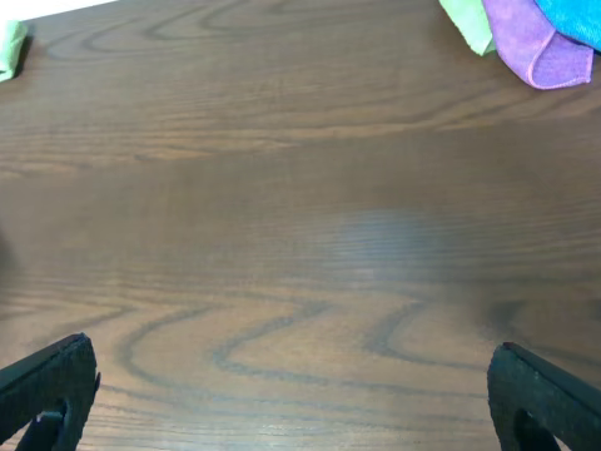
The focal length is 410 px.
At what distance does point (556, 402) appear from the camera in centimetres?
7.3

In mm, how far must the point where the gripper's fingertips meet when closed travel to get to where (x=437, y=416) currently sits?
259

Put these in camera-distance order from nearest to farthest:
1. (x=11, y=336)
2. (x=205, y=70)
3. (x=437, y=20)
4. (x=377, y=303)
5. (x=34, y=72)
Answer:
(x=377, y=303) → (x=11, y=336) → (x=437, y=20) → (x=205, y=70) → (x=34, y=72)

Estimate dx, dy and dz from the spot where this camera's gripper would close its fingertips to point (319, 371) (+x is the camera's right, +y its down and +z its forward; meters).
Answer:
(0.019, 0.086, 0.241)

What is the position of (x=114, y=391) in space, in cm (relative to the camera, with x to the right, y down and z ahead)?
(-16.9, 15.1, 36.3)

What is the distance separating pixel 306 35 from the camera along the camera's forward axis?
1.720 ft

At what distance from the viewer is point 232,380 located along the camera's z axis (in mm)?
347

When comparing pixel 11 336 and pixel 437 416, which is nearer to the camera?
pixel 437 416

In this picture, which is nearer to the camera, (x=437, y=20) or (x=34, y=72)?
(x=437, y=20)

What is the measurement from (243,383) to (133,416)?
10.4cm

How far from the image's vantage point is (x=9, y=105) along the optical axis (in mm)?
594

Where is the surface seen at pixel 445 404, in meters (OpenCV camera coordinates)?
(0.109, 0.135, 0.308)

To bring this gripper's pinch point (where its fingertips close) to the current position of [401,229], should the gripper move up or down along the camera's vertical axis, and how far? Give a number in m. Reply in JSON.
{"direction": "up", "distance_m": 0.030}

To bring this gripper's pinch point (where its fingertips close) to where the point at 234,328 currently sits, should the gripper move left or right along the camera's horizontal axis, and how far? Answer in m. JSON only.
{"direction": "left", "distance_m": 0.057}

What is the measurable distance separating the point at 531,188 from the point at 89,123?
530 mm

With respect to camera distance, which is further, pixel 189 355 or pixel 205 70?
pixel 205 70

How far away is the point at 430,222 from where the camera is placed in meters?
0.375

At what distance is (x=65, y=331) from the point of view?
401 millimetres

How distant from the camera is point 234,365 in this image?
352 millimetres

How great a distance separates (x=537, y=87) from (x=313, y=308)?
312 millimetres

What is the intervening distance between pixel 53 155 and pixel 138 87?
145 mm

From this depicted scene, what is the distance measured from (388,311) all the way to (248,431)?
0.151m

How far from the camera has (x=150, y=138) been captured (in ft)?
1.635

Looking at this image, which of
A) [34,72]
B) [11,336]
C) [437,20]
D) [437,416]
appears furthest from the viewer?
[34,72]

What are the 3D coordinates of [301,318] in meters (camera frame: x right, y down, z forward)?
(0.000, 0.082, 0.359)

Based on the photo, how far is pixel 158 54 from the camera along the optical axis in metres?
0.571

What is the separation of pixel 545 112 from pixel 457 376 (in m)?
0.271
